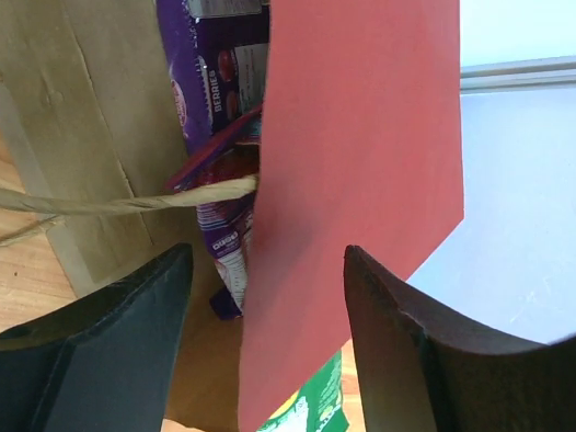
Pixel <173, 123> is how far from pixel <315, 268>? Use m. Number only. 0.14
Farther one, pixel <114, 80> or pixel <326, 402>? pixel <326, 402>
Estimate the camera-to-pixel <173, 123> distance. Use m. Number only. 0.26
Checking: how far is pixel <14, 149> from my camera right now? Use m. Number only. 0.19
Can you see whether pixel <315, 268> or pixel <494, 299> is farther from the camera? pixel <494, 299>
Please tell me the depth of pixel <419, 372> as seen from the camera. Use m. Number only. 0.07
